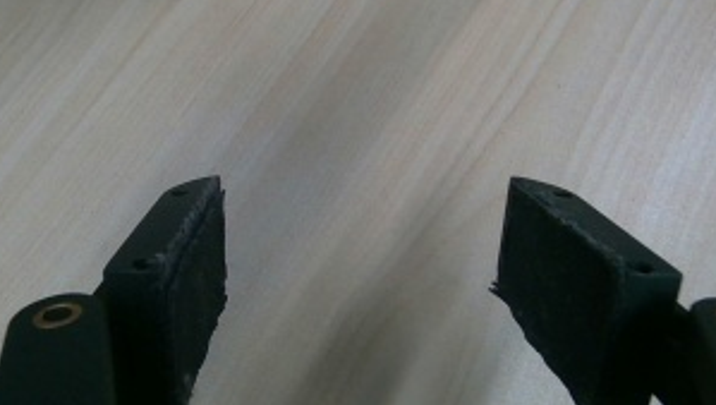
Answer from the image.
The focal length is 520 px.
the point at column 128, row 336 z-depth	7 centimetres
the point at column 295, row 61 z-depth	16 centimetres
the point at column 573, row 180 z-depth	15 centimetres
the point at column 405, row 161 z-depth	15 centimetres
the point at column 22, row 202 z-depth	15 centimetres
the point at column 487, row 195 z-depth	15 centimetres
